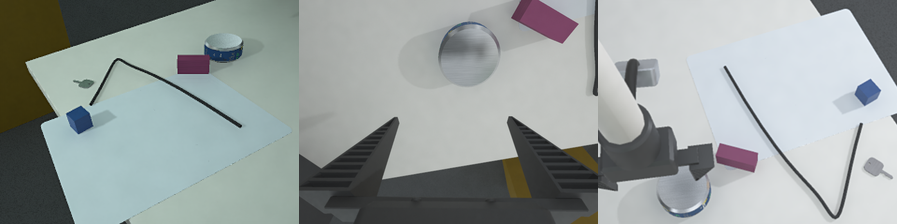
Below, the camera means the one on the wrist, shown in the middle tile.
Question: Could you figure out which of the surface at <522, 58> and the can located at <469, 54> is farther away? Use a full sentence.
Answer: Between the surface at <522, 58> and the can located at <469, 54>, the greater distance from the camera belongs to the surface at <522, 58>.

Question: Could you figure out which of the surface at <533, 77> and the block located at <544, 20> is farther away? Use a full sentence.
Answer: Between the surface at <533, 77> and the block located at <544, 20>, the greater distance from the camera belongs to the surface at <533, 77>.

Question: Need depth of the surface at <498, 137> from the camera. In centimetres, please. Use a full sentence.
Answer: In this image, the depth of the surface at <498, 137> is roughly 33.9 cm.

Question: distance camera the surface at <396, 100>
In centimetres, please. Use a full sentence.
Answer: In camera coordinates, the surface at <396, 100> has a depth of 28.4 cm.

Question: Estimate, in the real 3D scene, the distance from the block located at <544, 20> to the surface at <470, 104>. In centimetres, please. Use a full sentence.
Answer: The vector from the block located at <544, 20> to the surface at <470, 104> has a length of 16.2 cm.

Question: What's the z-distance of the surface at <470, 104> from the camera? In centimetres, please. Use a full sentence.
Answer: The distance between the lens and the surface at <470, 104> is 28.5 cm.

